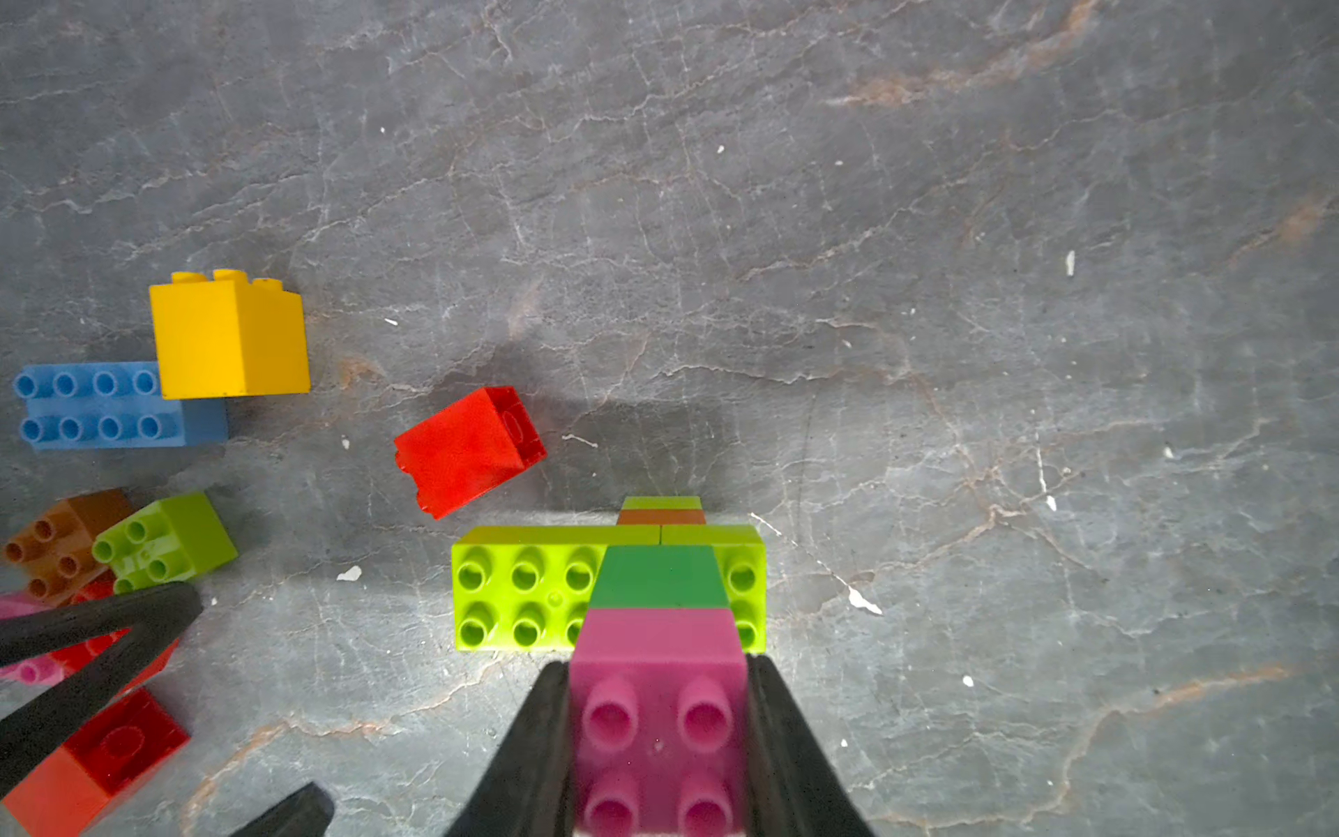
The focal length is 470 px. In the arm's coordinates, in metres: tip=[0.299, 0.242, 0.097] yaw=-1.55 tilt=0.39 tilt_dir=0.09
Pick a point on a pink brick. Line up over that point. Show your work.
Pink brick: at (657, 664)
Where the gripper would land: (658, 683)
Offset right in the image: about 0.000 m
Offset up in the image: about 0.011 m
Image right, in the arm's axes = (cos(yaw), sin(yaw)) = (cos(-1.55), sin(-1.55)) = (0.021, -1.000)
Image up, in the arm's axes = (-sin(yaw), cos(yaw)) = (1.000, 0.021)
Move = offset right * image right + offset up * image up = 0.000 * (0.021, -1.000) + 0.011 * (1.000, 0.021) = (0.011, 0.000) m
Goal = tip + move = (0.299, 0.242) + (0.011, 0.000) = (0.310, 0.242) m
Length of the move = sqrt(0.011^2 + 0.000^2) = 0.011 m
Lined up to begin with (within 0.02 m)? 0.011 < 0.02, so yes
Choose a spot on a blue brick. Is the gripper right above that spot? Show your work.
Blue brick: at (118, 413)
Where the gripper would land: (658, 683)
Offset right in the image: about -0.212 m
Offset up in the image: about 0.044 m
Image right, in the arm's axes = (cos(yaw), sin(yaw)) = (cos(-1.55), sin(-1.55)) = (0.021, -1.000)
Image up, in the arm's axes = (-sin(yaw), cos(yaw)) = (1.000, 0.021)
Move = offset right * image right + offset up * image up = -0.212 * (0.021, -1.000) + 0.044 * (1.000, 0.021) = (0.040, 0.213) m
Goal = tip + move = (0.299, 0.242) + (0.040, 0.213) = (0.339, 0.455) m
Length of the move = sqrt(0.040^2 + 0.213^2) = 0.217 m
Lined up (within 0.02 m)? 0.217 >= 0.02, so no
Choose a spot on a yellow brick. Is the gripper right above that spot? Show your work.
Yellow brick: at (230, 333)
Where the gripper would land: (658, 683)
Offset right in the image: about -0.157 m
Offset up in the image: about 0.072 m
Image right, in the arm's axes = (cos(yaw), sin(yaw)) = (cos(-1.55), sin(-1.55)) = (0.021, -1.000)
Image up, in the arm's axes = (-sin(yaw), cos(yaw)) = (1.000, 0.021)
Move = offset right * image right + offset up * image up = -0.157 * (0.021, -1.000) + 0.072 * (1.000, 0.021) = (0.069, 0.159) m
Goal = tip + move = (0.299, 0.242) + (0.069, 0.159) = (0.368, 0.401) m
Length of the move = sqrt(0.069^2 + 0.159^2) = 0.173 m
Lined up (within 0.02 m)? 0.173 >= 0.02, so no
